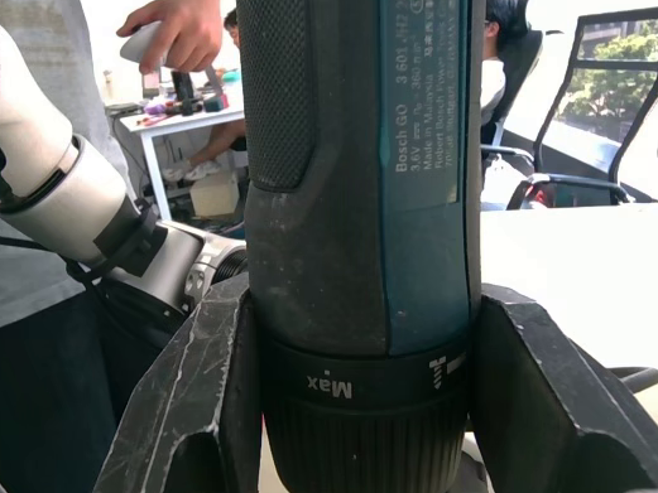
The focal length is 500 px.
Is it the case that pixel column 550, row 116 lies farther from the camera than pixel column 412, row 454? Answer in JSON.
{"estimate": true}
If I'm looking through this camera, how far away is pixel column 478, row 333? Use cm. Answer in JSON.
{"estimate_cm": 8.3}
Tell me how far it is between pixel column 478, row 333 and pixel column 268, row 72. Use cm. Answer in JSON.
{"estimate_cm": 5.3}
the depth at pixel column 268, row 72? Use cm. Answer in JSON.
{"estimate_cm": 6.6}
If you stretched a string from pixel column 550, row 116 straight to pixel column 402, row 361, how long would it be? Use cm. Answer in JSON.
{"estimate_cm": 162.8}
Along the viewing direction, how far away is pixel column 433, row 455? Use cm. Answer in JSON.
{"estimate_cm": 8.4}
Compute the depth of pixel column 402, row 361 in camera coordinates. Use cm. Answer in JSON.
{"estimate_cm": 7.4}
